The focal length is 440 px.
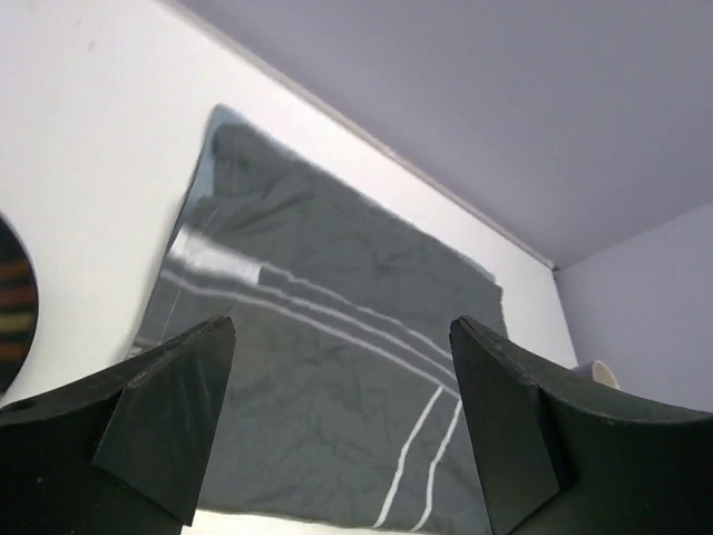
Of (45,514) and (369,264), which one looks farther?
(369,264)

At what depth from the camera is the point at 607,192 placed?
32.01 inches

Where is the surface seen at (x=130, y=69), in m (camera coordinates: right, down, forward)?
(-0.238, -0.212, 0.448)

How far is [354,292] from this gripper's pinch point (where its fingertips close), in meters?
0.357

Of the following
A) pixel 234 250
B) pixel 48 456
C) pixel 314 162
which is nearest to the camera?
pixel 48 456

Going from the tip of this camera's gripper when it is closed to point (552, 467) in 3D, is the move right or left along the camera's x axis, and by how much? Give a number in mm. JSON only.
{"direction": "right", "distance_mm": 38}

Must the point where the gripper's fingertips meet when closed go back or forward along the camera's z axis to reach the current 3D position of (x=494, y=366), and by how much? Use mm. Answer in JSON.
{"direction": "back", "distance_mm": 47}

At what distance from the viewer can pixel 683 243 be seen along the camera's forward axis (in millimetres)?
841

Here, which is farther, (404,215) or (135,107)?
(404,215)

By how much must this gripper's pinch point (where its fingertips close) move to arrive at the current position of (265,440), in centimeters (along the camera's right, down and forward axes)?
(-7.2, 12.3, 21.2)

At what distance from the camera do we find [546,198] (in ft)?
2.735

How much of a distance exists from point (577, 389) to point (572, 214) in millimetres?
887

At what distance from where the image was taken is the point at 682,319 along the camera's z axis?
0.796 meters

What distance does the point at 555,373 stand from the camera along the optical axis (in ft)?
0.299

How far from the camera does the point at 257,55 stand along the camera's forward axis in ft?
1.978

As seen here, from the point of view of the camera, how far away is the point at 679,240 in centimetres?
84.9

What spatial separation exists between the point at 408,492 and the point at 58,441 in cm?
42.9

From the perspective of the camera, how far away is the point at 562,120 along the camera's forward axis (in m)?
0.686

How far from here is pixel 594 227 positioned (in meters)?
0.900

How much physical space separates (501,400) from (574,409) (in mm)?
31

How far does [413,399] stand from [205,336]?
0.408 metres

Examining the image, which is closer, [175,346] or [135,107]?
[175,346]

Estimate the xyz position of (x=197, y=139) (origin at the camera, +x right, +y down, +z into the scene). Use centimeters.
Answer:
(-17.4, -14.3, 46.5)

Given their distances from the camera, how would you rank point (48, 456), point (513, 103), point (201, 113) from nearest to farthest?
point (48, 456) < point (201, 113) < point (513, 103)

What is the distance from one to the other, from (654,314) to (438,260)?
0.495m

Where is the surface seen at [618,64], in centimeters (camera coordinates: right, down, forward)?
(36.4, -29.5, 60.6)

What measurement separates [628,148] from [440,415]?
0.563 meters
